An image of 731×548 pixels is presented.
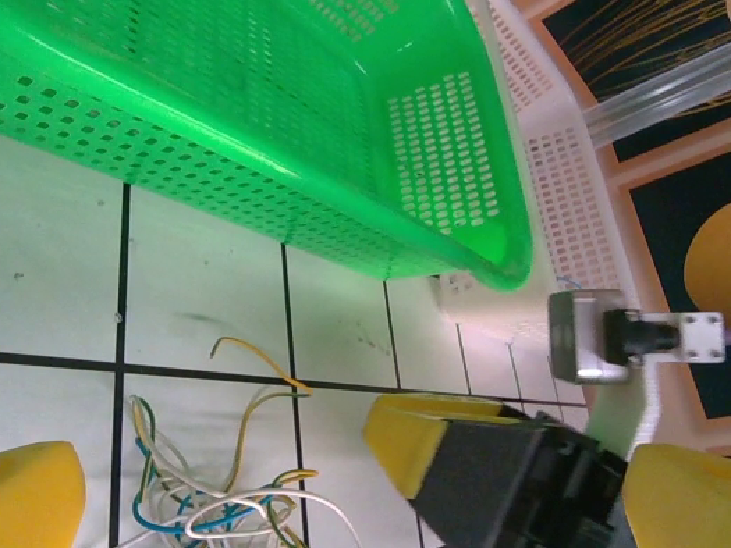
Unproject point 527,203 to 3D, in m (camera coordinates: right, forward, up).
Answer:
(0.110, 0.380, 0.048)

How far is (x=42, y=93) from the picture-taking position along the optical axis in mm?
171

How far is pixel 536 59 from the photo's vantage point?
598mm

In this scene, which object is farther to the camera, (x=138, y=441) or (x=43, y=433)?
(x=138, y=441)

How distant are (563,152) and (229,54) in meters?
0.45

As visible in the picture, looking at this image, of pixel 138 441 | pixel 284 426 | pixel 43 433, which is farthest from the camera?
pixel 284 426

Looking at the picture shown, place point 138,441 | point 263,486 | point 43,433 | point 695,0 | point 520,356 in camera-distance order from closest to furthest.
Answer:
1. point 43,433
2. point 138,441
3. point 263,486
4. point 520,356
5. point 695,0

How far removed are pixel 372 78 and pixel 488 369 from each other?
0.27 meters

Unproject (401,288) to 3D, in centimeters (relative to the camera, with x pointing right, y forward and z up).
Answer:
(2.7, 41.4, -1.1)

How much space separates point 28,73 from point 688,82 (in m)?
0.79

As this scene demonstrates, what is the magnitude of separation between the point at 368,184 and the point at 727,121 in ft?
1.83

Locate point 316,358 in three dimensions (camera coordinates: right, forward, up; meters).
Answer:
(-0.028, 0.316, -0.048)

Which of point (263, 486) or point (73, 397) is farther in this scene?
point (263, 486)

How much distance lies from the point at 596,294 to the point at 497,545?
109 millimetres

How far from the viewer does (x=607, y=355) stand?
0.749 feet

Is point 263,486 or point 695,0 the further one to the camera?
point 695,0

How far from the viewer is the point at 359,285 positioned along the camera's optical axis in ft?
1.22

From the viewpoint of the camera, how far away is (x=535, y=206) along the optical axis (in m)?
0.38

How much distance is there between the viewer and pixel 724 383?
2.137 feet

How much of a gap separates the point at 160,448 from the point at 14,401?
60 mm

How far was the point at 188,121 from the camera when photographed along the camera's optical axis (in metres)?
0.16

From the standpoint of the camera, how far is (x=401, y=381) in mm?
376

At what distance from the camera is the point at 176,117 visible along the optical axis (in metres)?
0.16
